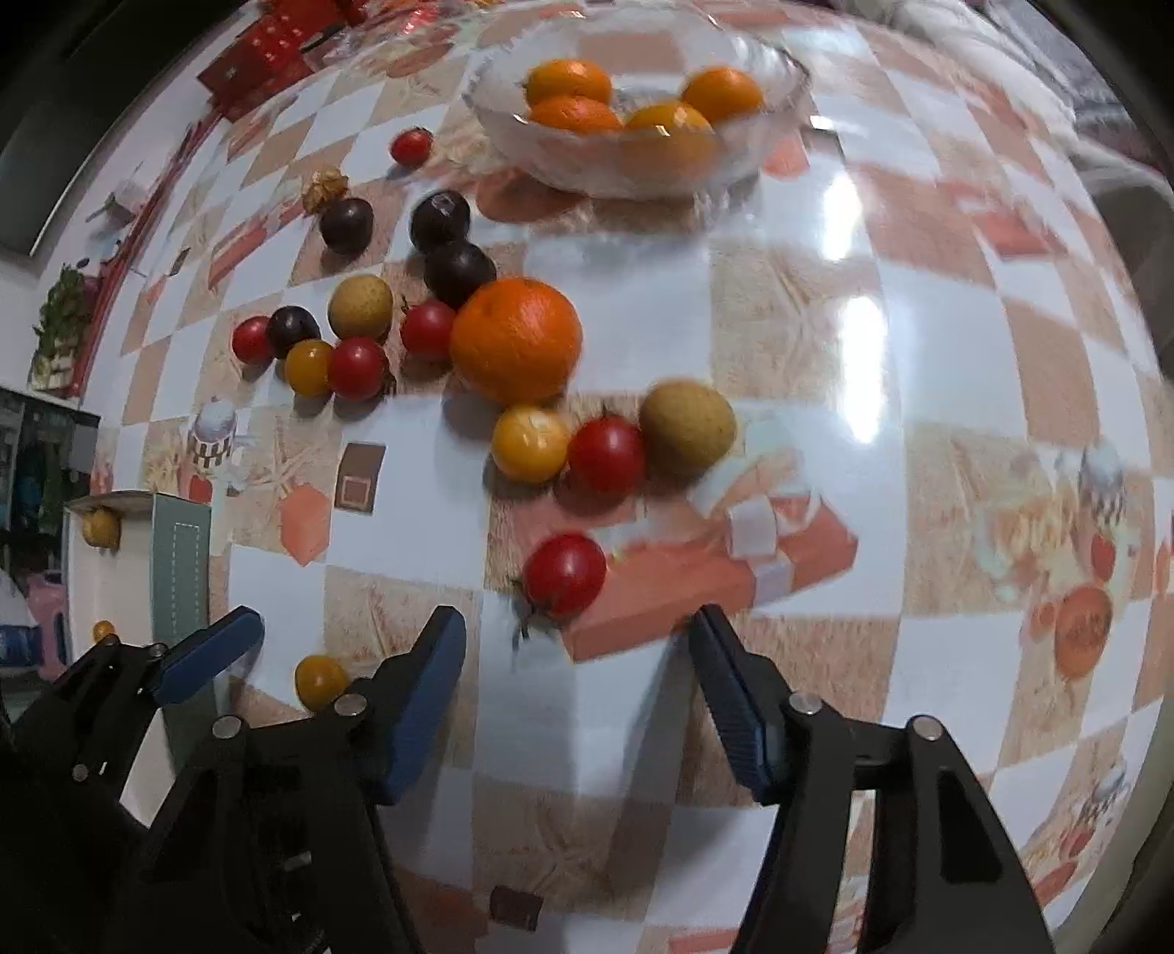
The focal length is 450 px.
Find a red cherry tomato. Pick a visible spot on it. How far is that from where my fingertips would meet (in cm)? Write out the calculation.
Where the fingertips would meet: pixel (580, 625), depth ~ 12.9 cm
Red cherry tomato: pixel (605, 455), depth ~ 11.7 cm
Forward = object depth - fingertip depth = 11.7 - 12.9 = -1.2 cm
Right of the fingertips ~ 0.7 cm
Down from the fingertips ~ -4.8 cm
Straight-line distance = sqrt(forward**2 + right**2 + down**2) = sqrt((-1.2)**2 + 0.7**2 + (-4.8)**2) = 5.0 cm
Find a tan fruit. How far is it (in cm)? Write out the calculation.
Position in the image: (687, 422)
Edge pixels: (673, 380), (704, 470)
Size in pixels = sqrt((704 - 673)**2 + (470 - 380)**2) = 95 px
Physical size ~ 2.5 cm
Distance from the camera = focal length * physical size / size in pixels = 450 * 2.5 / 95 = 11.8 cm
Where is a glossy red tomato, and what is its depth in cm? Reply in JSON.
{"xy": [250, 346], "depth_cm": 15.7}
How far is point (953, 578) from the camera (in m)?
0.108
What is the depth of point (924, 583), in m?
0.111
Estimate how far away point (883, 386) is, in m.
0.121
